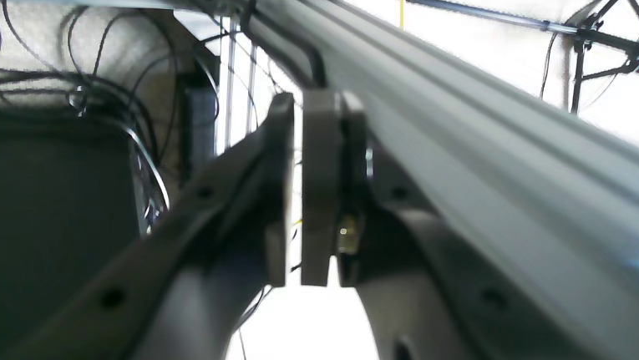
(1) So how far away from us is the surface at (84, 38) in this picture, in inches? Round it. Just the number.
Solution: 22
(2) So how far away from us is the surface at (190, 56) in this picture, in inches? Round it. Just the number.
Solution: 24
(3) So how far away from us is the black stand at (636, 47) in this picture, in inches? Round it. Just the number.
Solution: 41
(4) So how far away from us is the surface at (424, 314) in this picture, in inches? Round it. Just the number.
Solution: 3
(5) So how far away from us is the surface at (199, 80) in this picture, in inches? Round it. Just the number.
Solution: 24
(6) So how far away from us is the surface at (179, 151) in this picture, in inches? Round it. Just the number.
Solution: 26
